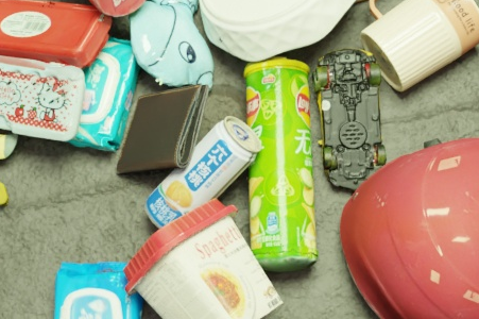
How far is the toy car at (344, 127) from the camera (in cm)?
104.2
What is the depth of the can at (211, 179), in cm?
101.4
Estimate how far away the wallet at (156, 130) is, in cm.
104.5
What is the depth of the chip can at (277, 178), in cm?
102.6
